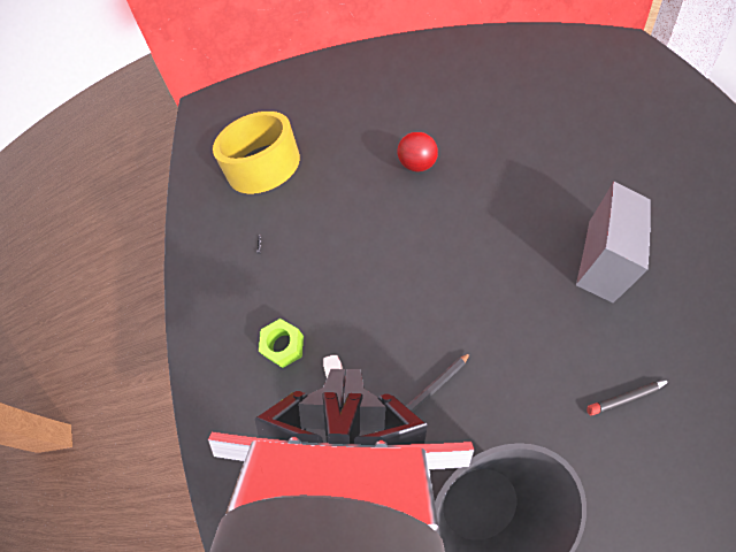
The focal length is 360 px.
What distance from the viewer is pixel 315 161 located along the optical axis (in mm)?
396

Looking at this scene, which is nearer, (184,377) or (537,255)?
(184,377)

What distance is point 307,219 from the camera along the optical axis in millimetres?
354

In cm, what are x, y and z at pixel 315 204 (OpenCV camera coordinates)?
(-5.4, -7.5, 36.3)

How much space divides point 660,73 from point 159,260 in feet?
6.50

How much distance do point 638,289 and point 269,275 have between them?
362 mm

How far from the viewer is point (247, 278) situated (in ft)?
1.07

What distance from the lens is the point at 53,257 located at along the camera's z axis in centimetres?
166.5

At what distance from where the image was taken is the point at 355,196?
1.192ft

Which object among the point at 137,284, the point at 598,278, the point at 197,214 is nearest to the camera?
the point at 598,278

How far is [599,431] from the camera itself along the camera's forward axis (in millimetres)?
227

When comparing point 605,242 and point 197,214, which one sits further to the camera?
point 197,214

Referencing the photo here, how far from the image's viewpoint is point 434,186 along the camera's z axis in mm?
360

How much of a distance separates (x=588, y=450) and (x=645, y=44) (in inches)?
37.68

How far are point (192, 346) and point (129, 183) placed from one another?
7.171ft

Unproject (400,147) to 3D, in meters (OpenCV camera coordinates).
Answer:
(0.034, -0.131, 0.348)

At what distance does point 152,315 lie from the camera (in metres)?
1.39

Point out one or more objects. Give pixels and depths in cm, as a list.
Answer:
- block (616, 244): 23.6 cm
- cup (512, 503): 20.9 cm
- pen (625, 398): 22.8 cm
- nut (274, 335): 28.7 cm
- ball (418, 152): 33.9 cm
